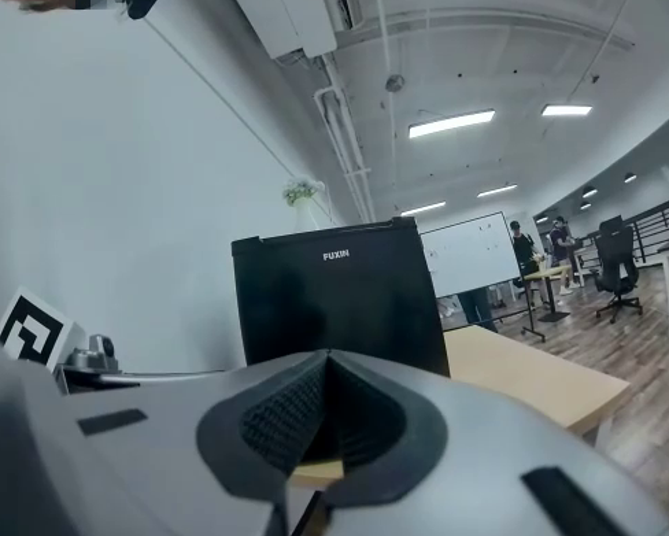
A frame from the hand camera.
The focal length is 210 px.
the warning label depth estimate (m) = Not visible
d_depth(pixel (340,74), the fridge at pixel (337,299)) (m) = 1.55
